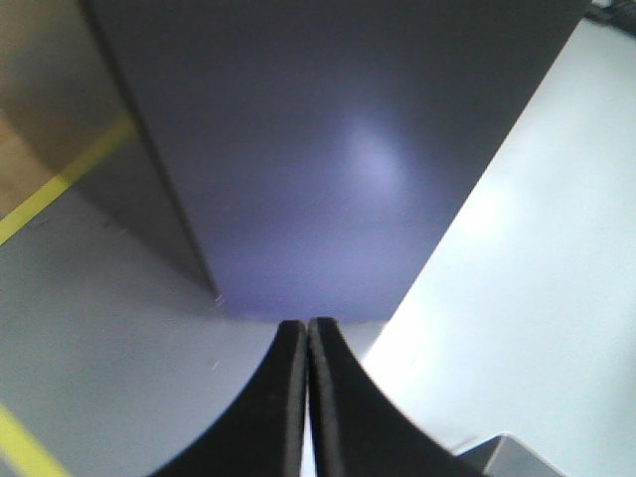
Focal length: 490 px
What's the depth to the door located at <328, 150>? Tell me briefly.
Close to 503 millimetres.
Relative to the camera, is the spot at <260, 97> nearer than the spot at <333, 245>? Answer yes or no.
Yes
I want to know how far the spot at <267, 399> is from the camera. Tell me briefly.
Close to 77 millimetres.
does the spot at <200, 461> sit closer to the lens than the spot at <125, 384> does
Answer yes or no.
Yes
